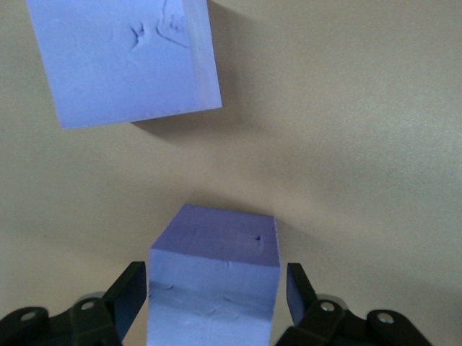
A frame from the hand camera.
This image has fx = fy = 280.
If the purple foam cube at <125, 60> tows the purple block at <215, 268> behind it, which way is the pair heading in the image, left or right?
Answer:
left
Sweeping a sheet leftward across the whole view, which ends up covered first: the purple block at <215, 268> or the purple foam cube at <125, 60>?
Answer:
the purple block
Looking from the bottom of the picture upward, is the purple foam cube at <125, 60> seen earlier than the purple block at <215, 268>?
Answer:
no
